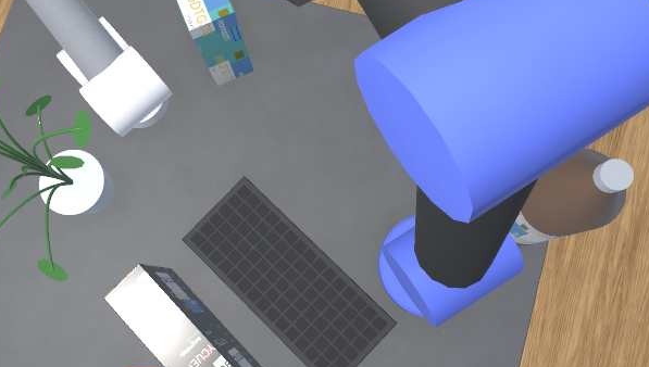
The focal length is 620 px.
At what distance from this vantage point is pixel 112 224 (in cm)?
90.6

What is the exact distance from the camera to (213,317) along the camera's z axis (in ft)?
2.823

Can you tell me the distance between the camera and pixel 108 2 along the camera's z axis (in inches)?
38.09

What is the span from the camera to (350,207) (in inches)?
35.78

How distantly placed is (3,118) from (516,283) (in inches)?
31.71

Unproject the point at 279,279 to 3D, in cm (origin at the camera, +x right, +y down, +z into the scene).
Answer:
(-6.3, 13.6, 87.4)

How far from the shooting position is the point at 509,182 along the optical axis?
12.37 inches

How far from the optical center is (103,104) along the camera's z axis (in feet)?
2.094

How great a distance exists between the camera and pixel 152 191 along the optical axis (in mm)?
914

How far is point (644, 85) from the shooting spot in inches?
12.48

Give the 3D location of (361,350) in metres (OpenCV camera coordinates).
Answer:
(0.050, 0.228, 0.857)

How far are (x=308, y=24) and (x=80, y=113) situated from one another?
45.2cm

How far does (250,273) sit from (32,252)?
33.3 centimetres

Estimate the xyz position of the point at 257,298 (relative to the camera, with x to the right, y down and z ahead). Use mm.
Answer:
(-95, 161, 870)

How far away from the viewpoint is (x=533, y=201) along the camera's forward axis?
702mm
